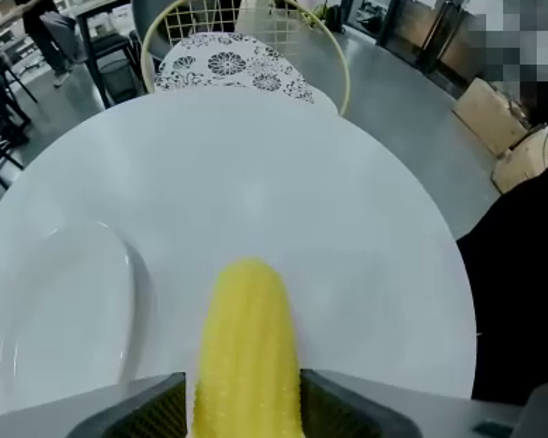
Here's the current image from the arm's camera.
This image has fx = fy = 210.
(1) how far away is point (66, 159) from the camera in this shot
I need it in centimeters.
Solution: about 16.7 cm
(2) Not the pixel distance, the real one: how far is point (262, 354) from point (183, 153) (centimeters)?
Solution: about 17.4 cm
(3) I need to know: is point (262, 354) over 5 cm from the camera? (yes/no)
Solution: yes
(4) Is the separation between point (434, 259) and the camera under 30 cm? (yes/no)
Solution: yes
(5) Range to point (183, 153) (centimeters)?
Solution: about 18.2 cm
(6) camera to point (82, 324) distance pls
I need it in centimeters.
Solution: about 8.6 cm
